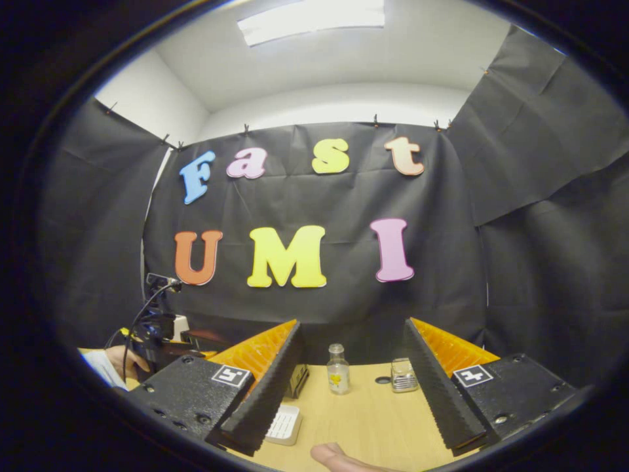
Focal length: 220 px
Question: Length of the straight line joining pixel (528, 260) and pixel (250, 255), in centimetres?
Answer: Around 113.6 centimetres.

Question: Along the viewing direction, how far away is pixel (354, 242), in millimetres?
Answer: It's about 888 millimetres away.

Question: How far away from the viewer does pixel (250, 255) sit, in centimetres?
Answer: 94.7 centimetres.

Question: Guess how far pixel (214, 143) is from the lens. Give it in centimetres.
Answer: Around 121.8 centimetres.

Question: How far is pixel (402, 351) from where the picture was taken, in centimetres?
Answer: Close to 70.6 centimetres.

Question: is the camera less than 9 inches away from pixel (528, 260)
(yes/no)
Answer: no

